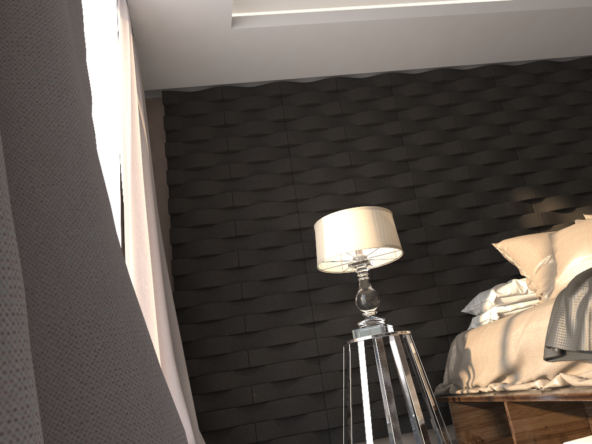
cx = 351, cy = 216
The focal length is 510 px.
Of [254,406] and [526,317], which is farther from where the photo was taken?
[254,406]

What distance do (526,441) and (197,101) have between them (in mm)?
2818

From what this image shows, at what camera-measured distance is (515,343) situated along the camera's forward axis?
6.88 feet

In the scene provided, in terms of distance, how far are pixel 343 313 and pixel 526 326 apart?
1.32 metres

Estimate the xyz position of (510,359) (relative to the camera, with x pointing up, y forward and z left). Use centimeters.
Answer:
(-60, 213, -66)

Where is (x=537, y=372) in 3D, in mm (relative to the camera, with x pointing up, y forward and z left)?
(-559, 1828, -668)

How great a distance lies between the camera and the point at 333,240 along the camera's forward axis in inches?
100

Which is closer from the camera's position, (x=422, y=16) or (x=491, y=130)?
(x=422, y=16)

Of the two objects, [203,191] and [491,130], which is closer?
[203,191]

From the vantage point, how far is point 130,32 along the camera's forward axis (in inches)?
105

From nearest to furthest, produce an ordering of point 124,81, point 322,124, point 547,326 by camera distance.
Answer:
point 547,326 → point 124,81 → point 322,124

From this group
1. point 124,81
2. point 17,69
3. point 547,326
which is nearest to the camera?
point 17,69

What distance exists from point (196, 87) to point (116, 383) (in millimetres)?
3525

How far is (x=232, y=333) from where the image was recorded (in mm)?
2971

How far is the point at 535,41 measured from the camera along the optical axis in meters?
3.65

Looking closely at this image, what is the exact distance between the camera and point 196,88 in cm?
359

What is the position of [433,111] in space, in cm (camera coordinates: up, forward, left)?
(75, 363, -58)

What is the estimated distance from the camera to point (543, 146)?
362cm

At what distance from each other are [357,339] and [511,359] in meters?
0.71

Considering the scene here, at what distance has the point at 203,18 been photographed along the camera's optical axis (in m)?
2.91

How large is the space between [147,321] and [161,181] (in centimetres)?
137

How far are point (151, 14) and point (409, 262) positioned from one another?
82.1 inches

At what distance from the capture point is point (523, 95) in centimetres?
380
